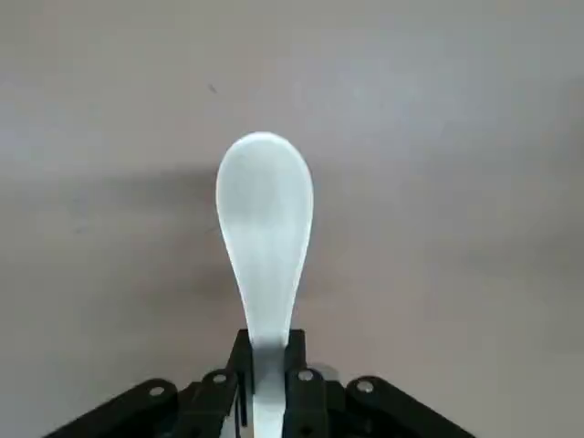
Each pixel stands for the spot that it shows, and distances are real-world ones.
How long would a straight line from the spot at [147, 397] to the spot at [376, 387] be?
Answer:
Around 6.5 cm.
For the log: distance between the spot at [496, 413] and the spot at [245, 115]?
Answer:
Around 37.6 cm.
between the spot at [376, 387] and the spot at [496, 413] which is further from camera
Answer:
The spot at [496, 413].
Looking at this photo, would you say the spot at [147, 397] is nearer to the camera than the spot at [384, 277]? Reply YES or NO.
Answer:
YES.
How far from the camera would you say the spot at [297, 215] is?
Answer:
Around 14.2 cm.
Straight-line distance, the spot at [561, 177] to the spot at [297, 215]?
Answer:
Around 27.7 cm.
